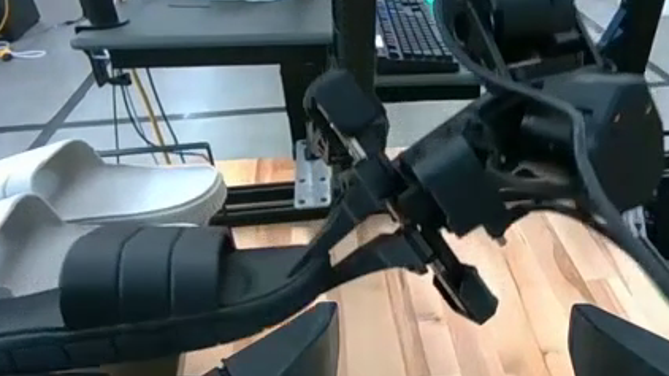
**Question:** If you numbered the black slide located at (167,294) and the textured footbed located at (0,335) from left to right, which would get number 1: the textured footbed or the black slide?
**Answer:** the textured footbed

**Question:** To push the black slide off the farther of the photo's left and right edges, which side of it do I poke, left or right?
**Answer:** left

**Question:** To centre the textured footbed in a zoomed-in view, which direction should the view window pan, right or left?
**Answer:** left

